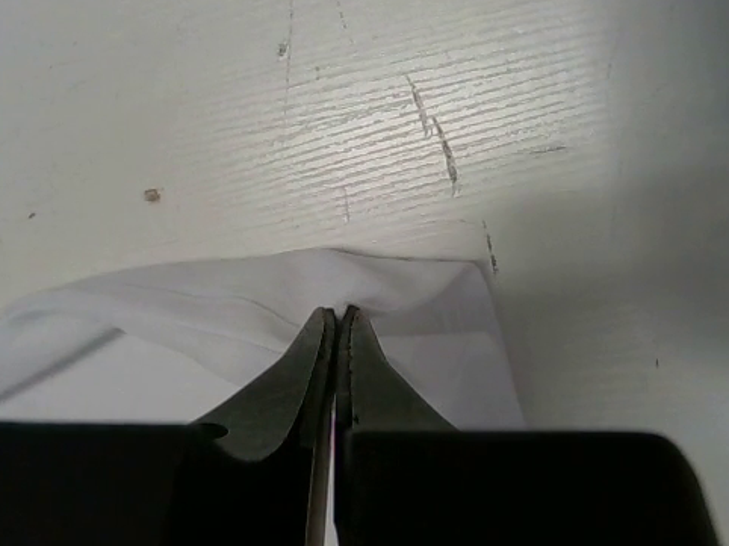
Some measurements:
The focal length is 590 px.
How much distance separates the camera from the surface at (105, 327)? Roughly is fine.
24 cm
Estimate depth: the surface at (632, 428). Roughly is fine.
20 cm
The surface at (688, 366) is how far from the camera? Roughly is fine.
19 cm
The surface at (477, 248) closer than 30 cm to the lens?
yes
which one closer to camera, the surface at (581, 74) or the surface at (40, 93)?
the surface at (581, 74)
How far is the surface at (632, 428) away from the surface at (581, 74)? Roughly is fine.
12 cm
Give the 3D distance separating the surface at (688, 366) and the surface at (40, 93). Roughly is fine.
25 cm
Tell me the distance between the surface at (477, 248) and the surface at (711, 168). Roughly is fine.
8 cm
